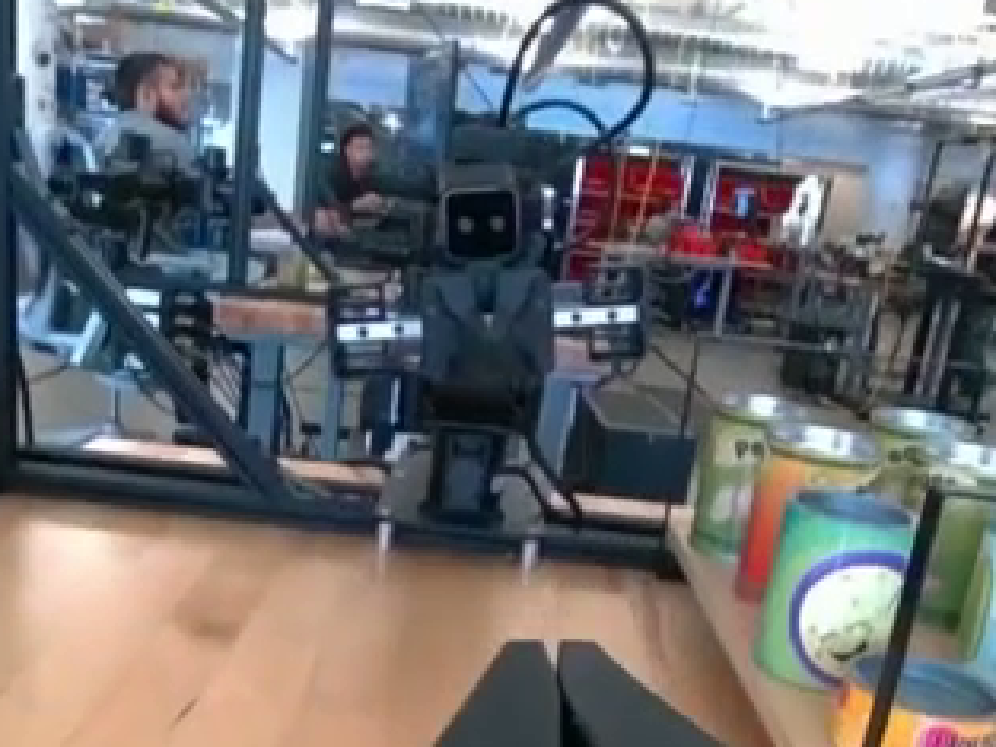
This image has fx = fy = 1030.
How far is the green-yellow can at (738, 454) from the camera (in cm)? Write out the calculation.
True size ~ 10.7 cm
Edge pixels: (696, 542), (767, 396)
Apparent size = sqrt((767 - 696)**2 + (542 - 396)**2) = 162 px
Distance = focal length * true size / apparent size = 1030 * 10.7 / 162 = 68.0 cm
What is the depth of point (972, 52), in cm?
474.1
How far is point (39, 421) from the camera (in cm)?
106.6
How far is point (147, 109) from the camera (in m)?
3.364
